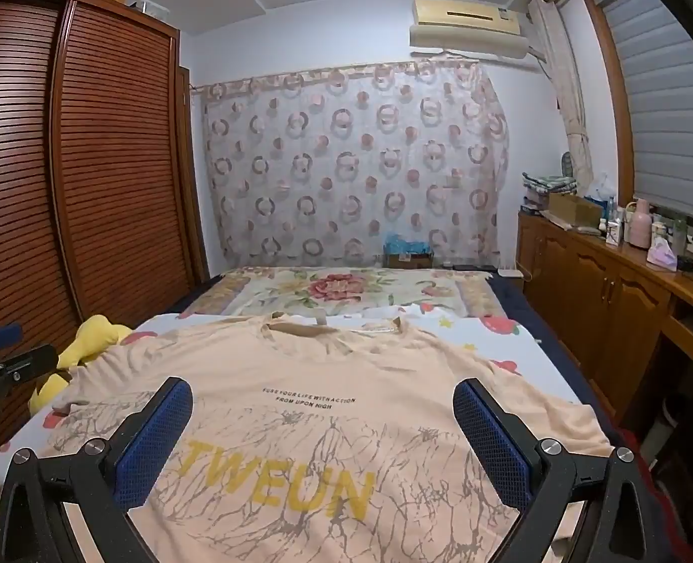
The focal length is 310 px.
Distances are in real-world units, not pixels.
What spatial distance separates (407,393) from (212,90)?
2472mm

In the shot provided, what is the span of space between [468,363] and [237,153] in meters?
2.206

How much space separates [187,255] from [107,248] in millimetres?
515

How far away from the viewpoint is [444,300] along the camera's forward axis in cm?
118.3

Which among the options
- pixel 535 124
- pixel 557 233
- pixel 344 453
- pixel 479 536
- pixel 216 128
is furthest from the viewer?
pixel 216 128

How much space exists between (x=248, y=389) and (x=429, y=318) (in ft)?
0.927

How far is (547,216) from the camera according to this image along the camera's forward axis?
1.565m

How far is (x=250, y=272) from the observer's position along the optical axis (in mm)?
1529

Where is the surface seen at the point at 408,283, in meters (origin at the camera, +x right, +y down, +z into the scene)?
(0.275, 0.009, 1.369)

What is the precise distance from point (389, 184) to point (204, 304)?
1443 millimetres

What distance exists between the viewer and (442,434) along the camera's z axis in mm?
245

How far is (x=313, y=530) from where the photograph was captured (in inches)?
6.45

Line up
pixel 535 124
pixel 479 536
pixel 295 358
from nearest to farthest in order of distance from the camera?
1. pixel 479 536
2. pixel 295 358
3. pixel 535 124

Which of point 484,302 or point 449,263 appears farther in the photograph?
point 449,263

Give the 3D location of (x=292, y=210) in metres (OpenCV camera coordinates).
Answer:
(-0.375, -0.508, 2.147)

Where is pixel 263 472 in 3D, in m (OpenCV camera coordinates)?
(-0.067, 0.159, 0.216)

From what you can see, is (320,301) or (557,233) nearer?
(320,301)

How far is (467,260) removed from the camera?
6.827 feet

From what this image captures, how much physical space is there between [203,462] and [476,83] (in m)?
2.351

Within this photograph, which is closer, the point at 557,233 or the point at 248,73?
the point at 557,233

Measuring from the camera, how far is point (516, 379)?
29.3 cm

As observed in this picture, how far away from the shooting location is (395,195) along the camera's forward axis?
6.722 ft

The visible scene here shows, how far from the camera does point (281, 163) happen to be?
2.042 m
